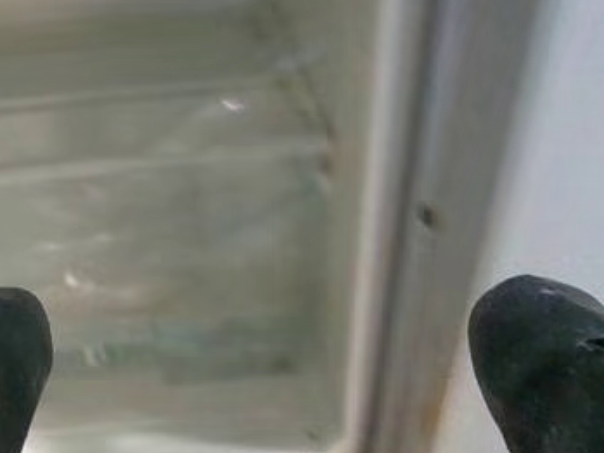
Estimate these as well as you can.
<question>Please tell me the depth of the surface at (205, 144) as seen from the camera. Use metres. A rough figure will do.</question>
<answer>0.45 m</answer>
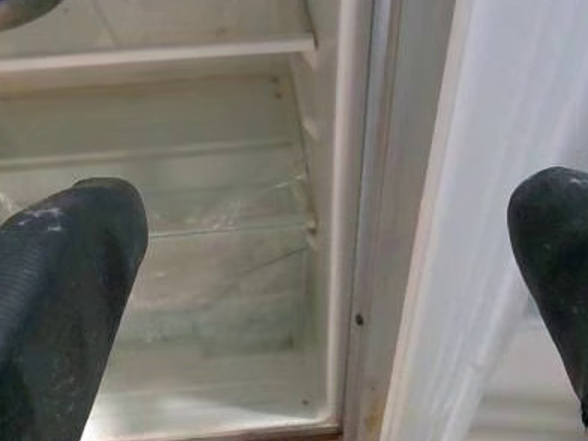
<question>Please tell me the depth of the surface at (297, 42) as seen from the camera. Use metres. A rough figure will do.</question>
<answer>0.42 m</answer>
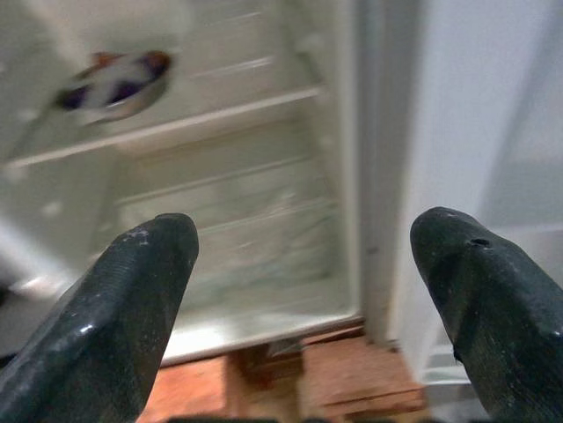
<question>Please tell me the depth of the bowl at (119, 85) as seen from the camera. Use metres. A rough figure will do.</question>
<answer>0.44 m</answer>
